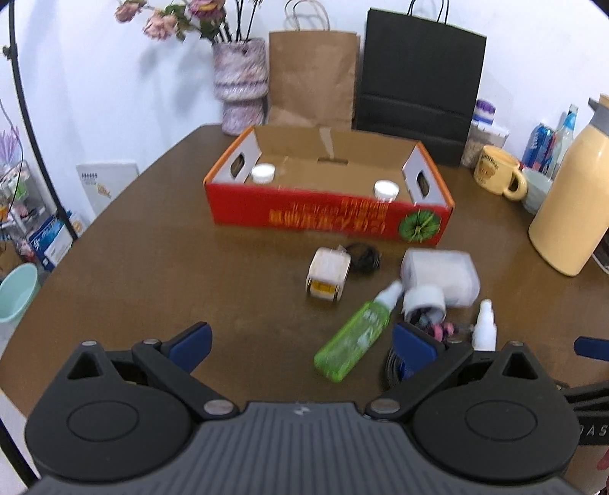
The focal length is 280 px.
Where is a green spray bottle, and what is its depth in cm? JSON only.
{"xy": [351, 342], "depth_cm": 24.1}
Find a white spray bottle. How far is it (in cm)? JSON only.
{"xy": [483, 328], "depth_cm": 25.5}
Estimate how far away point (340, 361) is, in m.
0.23
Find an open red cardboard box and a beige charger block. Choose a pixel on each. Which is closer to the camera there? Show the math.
Open red cardboard box: pixel (327, 213), depth ≈ 35.8 cm
Beige charger block: pixel (327, 273), depth ≈ 29.5 cm
Depths: 29.5 < 35.8
Answer: beige charger block
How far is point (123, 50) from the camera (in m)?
0.59
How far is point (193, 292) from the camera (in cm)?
31.2
